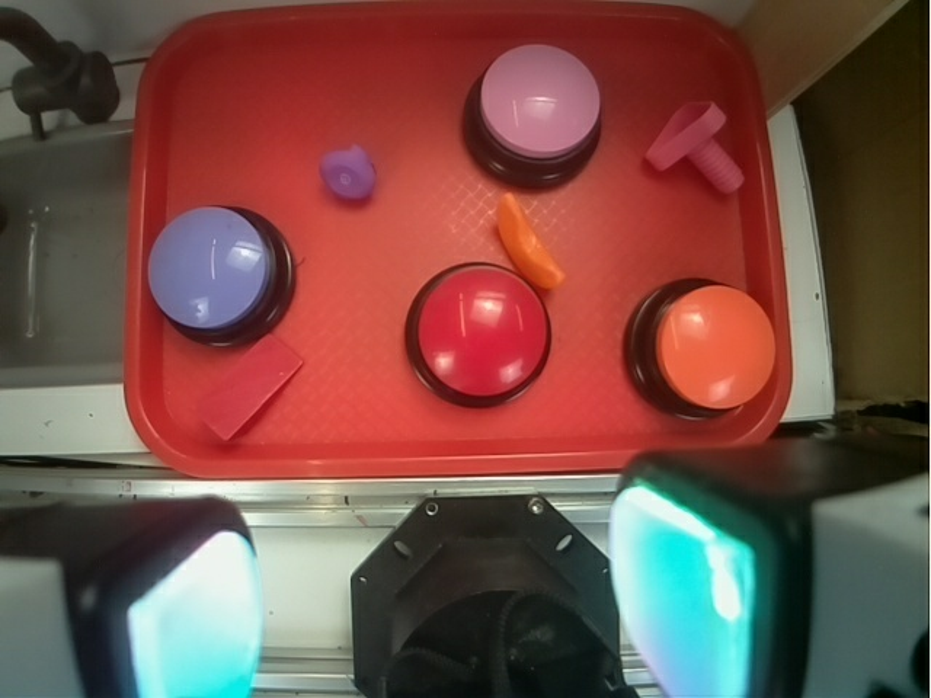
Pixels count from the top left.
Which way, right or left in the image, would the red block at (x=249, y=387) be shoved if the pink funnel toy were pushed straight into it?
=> Left.
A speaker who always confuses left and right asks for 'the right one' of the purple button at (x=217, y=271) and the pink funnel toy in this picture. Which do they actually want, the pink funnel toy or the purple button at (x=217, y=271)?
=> The purple button.
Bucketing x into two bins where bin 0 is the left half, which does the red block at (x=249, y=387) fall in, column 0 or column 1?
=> Column 0.
